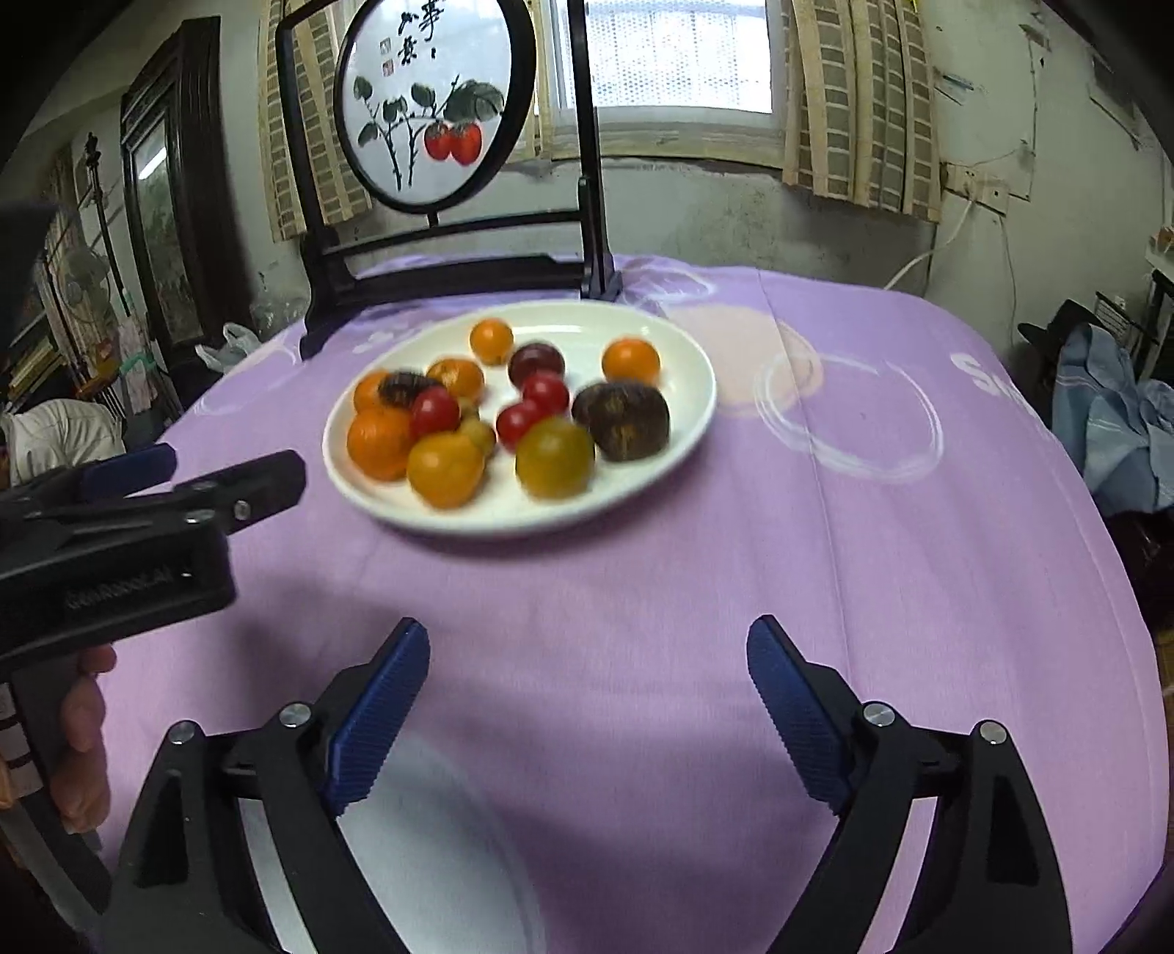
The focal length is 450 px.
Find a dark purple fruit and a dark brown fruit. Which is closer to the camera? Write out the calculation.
Dark purple fruit: pixel (536, 356), depth ≈ 28.5 cm
Dark brown fruit: pixel (625, 415), depth ≈ 23.1 cm
Compare the depths: 23.1 < 28.5
Closer: dark brown fruit
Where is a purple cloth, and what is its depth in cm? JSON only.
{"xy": [874, 492], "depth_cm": 22.1}
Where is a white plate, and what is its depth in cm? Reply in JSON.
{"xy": [580, 329], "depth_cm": 35.1}
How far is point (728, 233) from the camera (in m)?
0.853
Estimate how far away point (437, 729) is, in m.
0.158
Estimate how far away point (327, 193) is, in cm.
80.7
